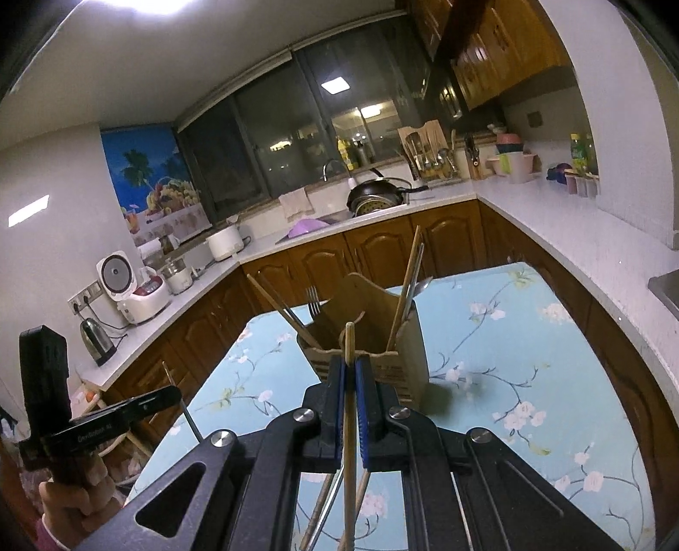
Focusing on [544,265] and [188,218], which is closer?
[544,265]

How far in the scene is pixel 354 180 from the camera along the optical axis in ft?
5.407

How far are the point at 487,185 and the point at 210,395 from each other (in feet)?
4.815

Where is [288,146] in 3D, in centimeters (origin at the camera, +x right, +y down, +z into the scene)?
(-40.5, -103.3, 192.8)

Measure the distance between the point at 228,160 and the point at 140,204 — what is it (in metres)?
0.869

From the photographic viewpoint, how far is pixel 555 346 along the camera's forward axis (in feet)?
0.961

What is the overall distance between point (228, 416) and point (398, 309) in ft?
1.229

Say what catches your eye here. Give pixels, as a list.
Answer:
- wooden chopstick [349, 343]

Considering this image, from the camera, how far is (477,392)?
0.297 metres

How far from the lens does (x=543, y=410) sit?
0.220 meters

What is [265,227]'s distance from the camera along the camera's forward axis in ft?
6.837

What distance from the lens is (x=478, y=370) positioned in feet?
1.084

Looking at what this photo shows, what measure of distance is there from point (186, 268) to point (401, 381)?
1.571 meters

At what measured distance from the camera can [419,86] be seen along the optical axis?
1507mm

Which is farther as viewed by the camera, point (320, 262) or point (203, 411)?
point (320, 262)

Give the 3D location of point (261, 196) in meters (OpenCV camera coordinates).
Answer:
(-0.663, -0.679, 2.147)

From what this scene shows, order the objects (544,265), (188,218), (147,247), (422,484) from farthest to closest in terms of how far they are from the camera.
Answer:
(188,218)
(147,247)
(544,265)
(422,484)

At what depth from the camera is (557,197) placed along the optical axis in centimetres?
70.7
